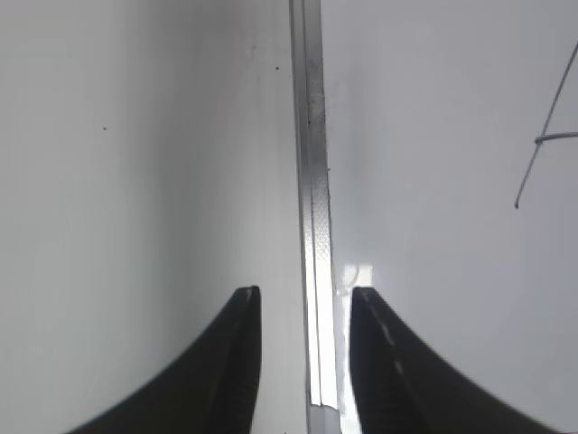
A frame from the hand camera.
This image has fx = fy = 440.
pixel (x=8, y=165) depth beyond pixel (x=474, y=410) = 21.1 cm
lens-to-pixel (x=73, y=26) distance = 27.3 cm
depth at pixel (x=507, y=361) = 25.9 cm
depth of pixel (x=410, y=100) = 26.0 cm
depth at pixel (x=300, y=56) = 27.0 cm
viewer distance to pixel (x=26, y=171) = 27.6 cm
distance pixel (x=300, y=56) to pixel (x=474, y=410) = 23.8 cm
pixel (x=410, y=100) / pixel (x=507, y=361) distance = 16.1 cm
